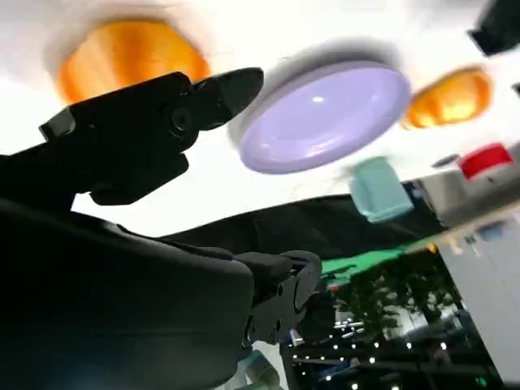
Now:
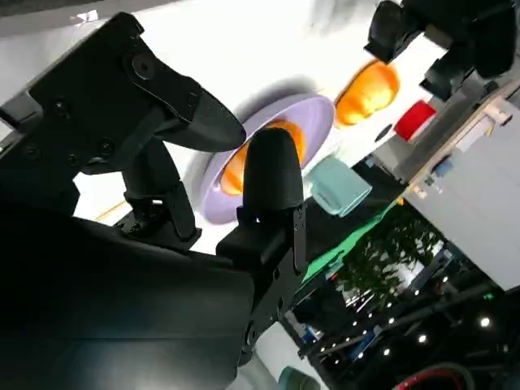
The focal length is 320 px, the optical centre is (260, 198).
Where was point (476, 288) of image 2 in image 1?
[471, 367]
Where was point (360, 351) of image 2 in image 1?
[329, 373]
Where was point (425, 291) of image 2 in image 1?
[418, 347]
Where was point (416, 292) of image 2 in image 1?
[408, 345]
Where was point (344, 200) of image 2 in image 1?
[379, 204]
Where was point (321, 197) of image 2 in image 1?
[357, 195]
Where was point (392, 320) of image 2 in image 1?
[372, 360]
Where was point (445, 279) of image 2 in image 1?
[443, 344]
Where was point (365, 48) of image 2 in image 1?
[470, 33]
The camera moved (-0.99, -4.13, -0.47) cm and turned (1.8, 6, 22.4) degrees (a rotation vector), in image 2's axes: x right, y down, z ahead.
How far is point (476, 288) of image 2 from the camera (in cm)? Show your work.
Same point in image 1: (471, 367)
Lens distortion: small
Corrected for the turn = (471, 367) rotated by (-1.8, -6, -22.4) degrees = (475, 285)
Parallax in y = 285 - 288 = -3 px, too small to triangulate
Estimated depth ≈ 405.7 cm
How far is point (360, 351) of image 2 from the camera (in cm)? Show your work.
Same point in image 1: (329, 373)
Lens distortion: small
Corrected for the turn = (329, 373) rotated by (-1.8, -6, -22.4) degrees = (358, 348)
Parallax in y = 348 - 351 = -3 px, too small to triangulate
Estimated depth ≈ 492.7 cm
